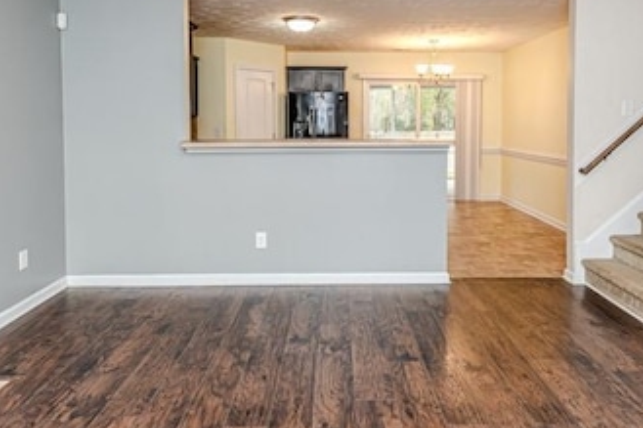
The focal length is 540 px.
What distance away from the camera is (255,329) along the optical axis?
3324 mm

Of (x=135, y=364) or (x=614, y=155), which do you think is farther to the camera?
(x=614, y=155)

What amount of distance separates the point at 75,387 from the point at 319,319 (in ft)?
4.56

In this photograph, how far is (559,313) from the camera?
350cm

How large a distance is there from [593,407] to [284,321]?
1744mm

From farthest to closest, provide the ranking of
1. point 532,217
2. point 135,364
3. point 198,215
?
1. point 532,217
2. point 198,215
3. point 135,364

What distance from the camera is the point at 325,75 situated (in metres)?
7.54

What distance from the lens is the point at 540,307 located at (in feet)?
11.9

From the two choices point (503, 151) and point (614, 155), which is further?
point (503, 151)

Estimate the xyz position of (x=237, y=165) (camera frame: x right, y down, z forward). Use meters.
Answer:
(-0.63, -0.39, 4.07)

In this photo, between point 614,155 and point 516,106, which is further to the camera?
point 516,106

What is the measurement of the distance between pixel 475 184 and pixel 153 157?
5.38 metres

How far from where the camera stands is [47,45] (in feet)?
12.1

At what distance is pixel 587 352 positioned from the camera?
9.59 ft

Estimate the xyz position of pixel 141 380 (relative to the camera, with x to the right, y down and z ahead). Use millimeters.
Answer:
(-842, 760, 2705)

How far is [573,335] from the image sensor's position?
3160mm

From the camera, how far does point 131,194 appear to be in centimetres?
409

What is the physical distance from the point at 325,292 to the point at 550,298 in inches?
61.9

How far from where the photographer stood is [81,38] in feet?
12.7

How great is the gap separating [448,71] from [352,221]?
13.0 feet

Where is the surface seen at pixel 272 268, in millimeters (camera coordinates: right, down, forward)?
(-365, 390, 4213)

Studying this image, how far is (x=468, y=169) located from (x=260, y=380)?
608 centimetres

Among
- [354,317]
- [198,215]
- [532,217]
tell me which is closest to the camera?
[354,317]
